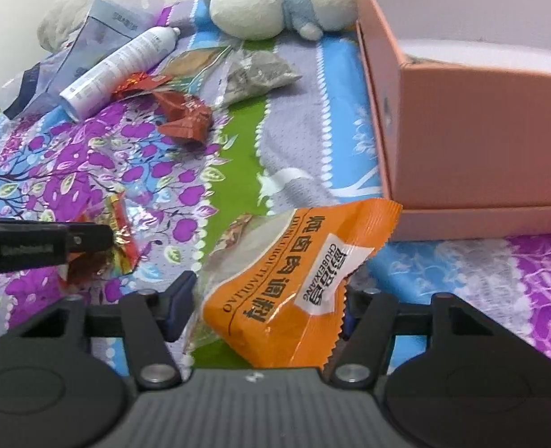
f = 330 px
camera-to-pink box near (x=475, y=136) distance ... 13 cm
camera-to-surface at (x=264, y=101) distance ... 33 cm
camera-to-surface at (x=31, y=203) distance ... 30 cm
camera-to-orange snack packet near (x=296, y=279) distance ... 12 cm
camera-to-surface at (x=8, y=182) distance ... 31 cm
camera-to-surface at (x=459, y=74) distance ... 11 cm
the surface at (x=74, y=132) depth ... 36 cm
